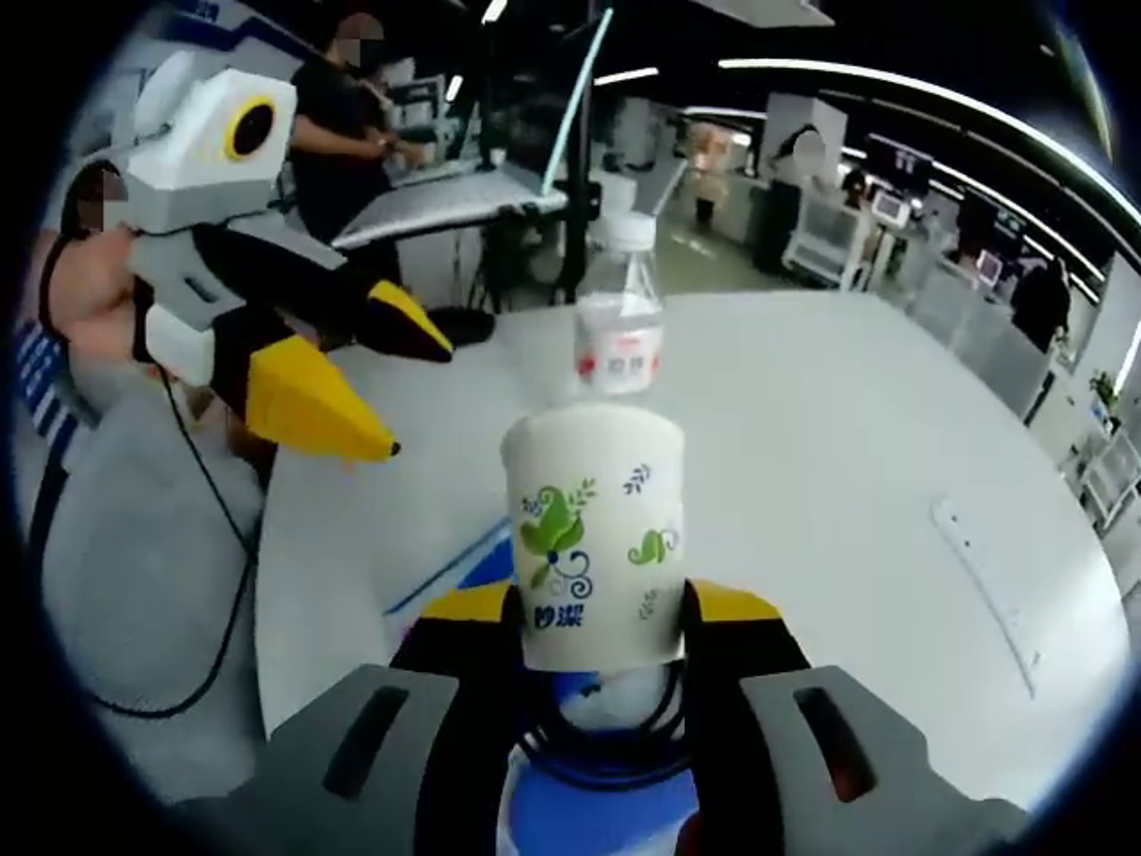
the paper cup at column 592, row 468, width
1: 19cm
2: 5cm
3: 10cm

2

